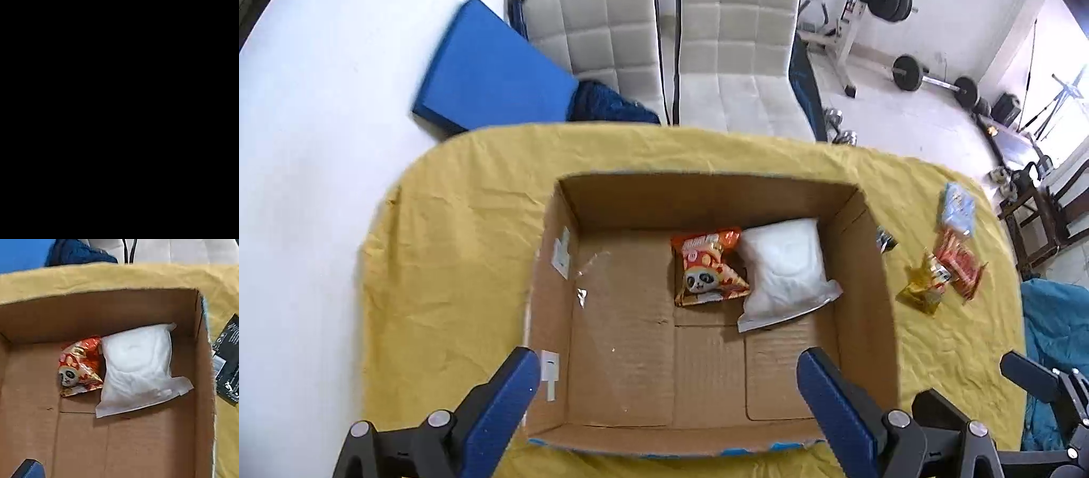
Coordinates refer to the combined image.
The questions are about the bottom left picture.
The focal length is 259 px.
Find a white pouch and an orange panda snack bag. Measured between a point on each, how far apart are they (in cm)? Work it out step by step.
White pouch: at (139, 367), depth: about 30.6 cm
Orange panda snack bag: at (78, 367), depth: about 32.4 cm
Difference across the image: about 8.1 cm
Depth difference = 32.4 - 30.6 = 1.8 cm
Total distance = sqrt(difference across the image^2 + depth difference^2) = sqrt(8.1^2 + 1.8^2) = 8.3 cm
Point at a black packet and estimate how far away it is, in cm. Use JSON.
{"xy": [238, 356], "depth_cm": 35.4}
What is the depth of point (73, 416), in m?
0.35
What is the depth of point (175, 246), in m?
0.87
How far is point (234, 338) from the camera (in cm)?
36.1
